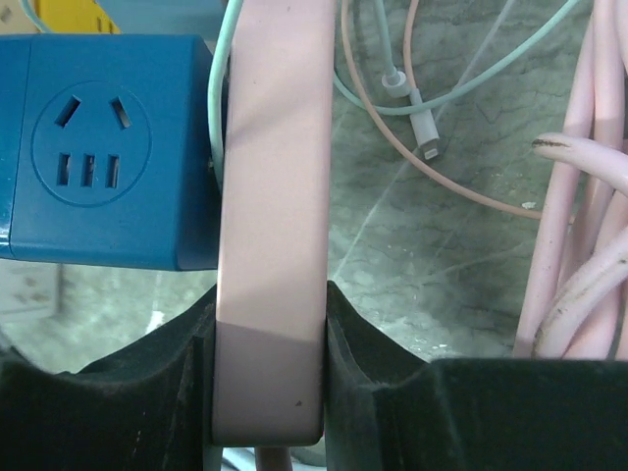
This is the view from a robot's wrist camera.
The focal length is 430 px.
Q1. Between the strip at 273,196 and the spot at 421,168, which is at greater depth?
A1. spot at 421,168

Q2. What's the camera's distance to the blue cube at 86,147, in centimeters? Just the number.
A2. 10.1

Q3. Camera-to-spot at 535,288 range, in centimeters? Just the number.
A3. 12.2

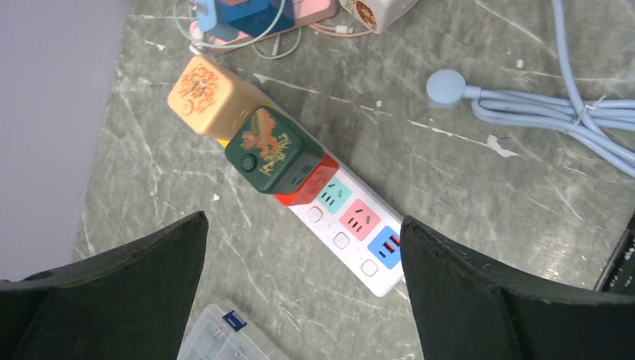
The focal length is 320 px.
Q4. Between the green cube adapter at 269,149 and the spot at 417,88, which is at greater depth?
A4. spot at 417,88

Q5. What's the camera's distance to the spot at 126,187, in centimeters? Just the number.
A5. 53.4

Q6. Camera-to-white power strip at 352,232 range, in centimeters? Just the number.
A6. 35.5

